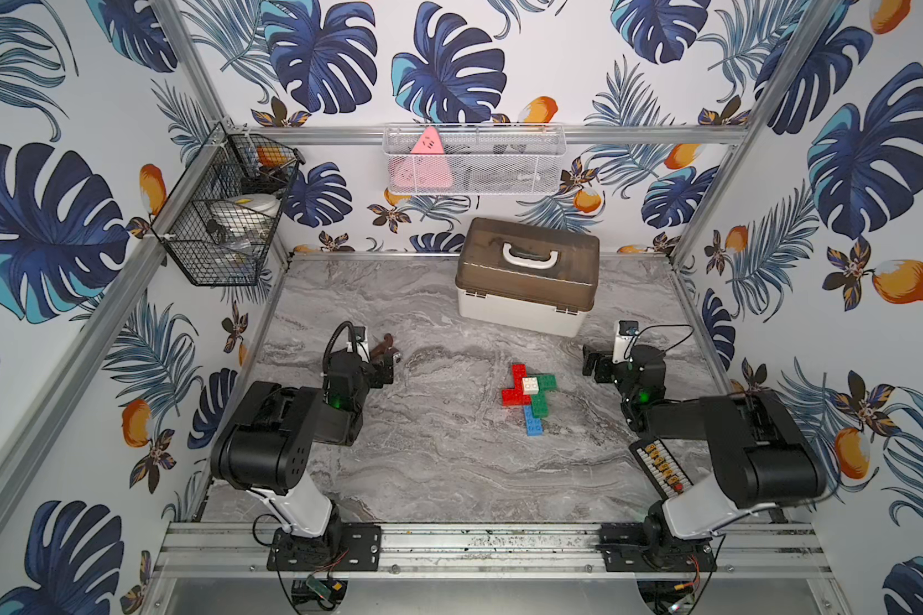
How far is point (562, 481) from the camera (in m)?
0.848
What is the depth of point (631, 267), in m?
1.220
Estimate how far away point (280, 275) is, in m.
1.257
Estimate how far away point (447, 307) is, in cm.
112.1
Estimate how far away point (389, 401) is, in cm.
95.1
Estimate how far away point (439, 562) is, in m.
0.750
